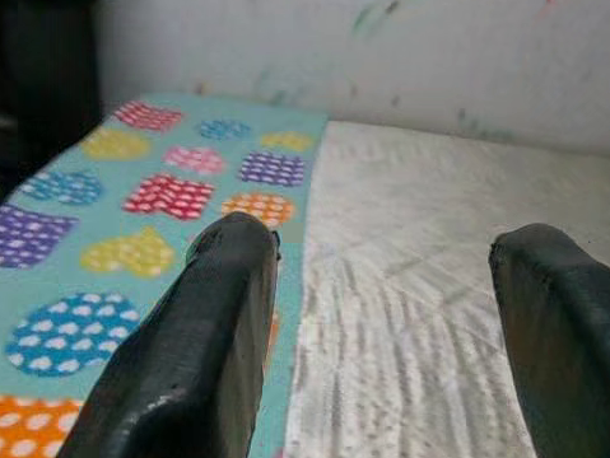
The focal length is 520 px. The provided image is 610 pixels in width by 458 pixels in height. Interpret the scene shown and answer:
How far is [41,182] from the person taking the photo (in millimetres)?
864

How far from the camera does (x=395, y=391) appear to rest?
0.559 m

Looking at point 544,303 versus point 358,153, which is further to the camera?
point 358,153

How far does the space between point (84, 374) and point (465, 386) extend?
1.320ft

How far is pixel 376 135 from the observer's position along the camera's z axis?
1.275 m

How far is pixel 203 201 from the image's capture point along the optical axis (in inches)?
34.61

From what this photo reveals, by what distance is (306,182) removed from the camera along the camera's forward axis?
990 mm

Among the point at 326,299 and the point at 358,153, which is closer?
the point at 326,299

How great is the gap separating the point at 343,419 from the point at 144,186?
552mm

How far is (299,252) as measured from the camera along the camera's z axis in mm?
780

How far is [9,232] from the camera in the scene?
0.744 m

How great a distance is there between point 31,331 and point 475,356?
0.505 meters

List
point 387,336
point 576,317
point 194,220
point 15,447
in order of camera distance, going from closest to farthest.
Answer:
point 576,317
point 15,447
point 387,336
point 194,220

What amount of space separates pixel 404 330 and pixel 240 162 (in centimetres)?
52.4

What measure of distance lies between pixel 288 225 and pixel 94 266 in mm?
290

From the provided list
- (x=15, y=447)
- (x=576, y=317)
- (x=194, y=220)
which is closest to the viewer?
(x=576, y=317)

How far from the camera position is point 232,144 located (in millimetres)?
1096

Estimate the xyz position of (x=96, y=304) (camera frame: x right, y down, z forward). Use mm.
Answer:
(-246, 90, 637)

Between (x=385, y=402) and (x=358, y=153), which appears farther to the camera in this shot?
(x=358, y=153)

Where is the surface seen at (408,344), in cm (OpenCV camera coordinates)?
(12.6, 14.1, 62.7)

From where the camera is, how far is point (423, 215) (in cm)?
92.6

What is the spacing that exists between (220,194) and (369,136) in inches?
19.41

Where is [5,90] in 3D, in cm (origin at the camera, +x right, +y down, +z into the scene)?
(-56.5, -26.2, 102.3)
